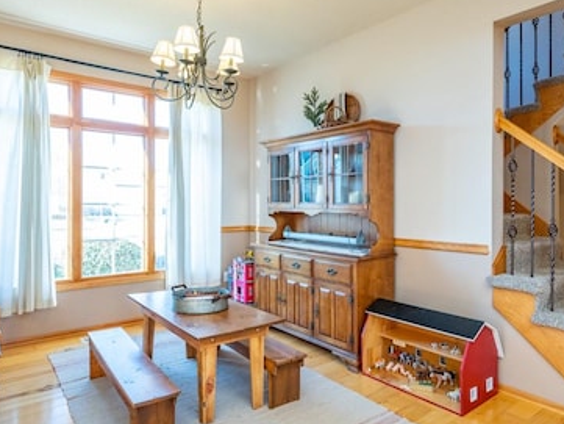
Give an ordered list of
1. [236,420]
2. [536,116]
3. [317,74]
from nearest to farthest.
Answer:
[236,420] < [536,116] < [317,74]

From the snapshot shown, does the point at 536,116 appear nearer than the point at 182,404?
No

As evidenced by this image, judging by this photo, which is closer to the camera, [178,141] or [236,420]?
[236,420]

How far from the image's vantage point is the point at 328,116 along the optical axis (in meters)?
3.82

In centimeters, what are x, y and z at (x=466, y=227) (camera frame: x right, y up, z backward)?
(134, -11, -301)

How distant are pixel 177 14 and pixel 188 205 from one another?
6.31 feet

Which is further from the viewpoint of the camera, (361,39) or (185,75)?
(361,39)

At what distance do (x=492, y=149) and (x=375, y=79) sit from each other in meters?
1.26

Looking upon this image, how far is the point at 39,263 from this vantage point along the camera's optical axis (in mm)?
3552

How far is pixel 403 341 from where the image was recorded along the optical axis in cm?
302

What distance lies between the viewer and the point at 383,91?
3593 millimetres

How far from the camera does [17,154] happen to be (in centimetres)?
347

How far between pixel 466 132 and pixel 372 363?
6.12ft

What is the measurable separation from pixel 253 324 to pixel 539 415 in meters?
1.81

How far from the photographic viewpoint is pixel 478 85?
9.63ft

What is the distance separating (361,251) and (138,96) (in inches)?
113

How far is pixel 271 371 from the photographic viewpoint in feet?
8.43

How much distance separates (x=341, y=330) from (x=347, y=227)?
1095mm

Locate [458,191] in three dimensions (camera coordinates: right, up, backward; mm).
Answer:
(1303, 151, -3055)

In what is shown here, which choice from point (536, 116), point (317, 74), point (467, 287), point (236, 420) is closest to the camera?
point (236, 420)

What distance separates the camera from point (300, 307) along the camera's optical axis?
366 cm

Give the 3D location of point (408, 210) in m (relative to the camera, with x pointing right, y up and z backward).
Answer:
(1.04, 0.01, -3.38)

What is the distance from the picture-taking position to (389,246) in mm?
3441
